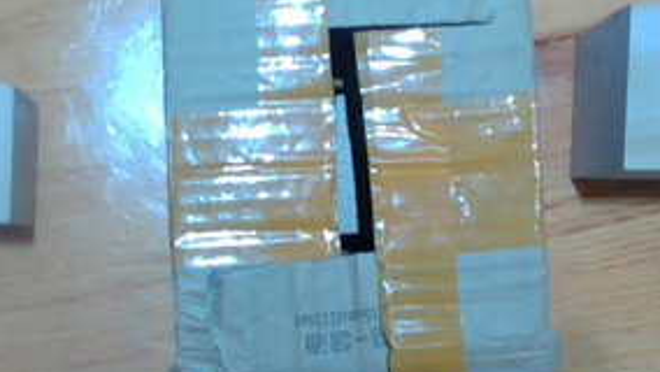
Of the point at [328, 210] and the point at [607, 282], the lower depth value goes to the point at [328, 210].
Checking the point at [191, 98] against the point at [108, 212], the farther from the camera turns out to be the point at [108, 212].
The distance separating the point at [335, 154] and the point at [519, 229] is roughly 5.9 cm.
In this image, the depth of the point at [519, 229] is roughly 31.8 cm.
